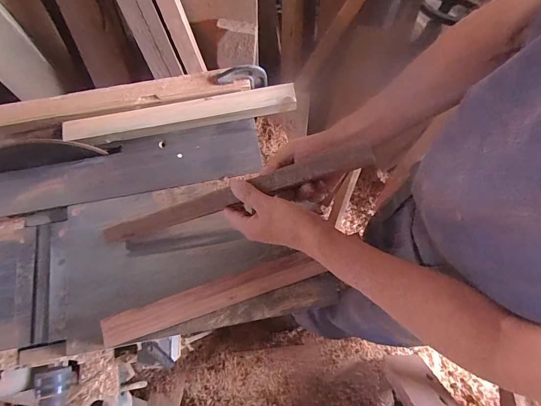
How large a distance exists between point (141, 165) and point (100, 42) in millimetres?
567

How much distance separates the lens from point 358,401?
1.062 metres

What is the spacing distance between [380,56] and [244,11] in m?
0.453

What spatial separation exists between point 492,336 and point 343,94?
0.935 metres

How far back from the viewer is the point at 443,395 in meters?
0.928

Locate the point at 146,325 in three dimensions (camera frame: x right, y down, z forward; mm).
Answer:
(-198, 197, 526)

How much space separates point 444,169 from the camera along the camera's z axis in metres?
0.361

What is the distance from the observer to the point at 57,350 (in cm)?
55.5

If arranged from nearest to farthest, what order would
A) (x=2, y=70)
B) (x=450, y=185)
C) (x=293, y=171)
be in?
(x=450, y=185) → (x=293, y=171) → (x=2, y=70)

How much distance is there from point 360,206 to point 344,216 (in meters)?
0.075

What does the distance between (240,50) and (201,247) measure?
1.910 feet

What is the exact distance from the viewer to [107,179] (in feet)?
2.087

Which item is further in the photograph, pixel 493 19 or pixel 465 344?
pixel 493 19

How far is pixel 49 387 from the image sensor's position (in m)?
0.546

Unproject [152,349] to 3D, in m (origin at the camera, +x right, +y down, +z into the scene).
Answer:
(-0.240, 0.297, 0.665)

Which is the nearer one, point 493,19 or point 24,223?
point 493,19

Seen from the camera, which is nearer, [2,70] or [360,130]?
[360,130]

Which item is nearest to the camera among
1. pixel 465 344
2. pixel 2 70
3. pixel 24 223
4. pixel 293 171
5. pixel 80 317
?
pixel 465 344

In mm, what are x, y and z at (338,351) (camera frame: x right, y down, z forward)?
(231, 505, 1119)

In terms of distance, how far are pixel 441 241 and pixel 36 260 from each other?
66.3 centimetres

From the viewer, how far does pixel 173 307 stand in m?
0.533

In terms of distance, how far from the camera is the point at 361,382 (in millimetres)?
1083

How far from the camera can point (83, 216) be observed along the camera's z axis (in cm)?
61.7
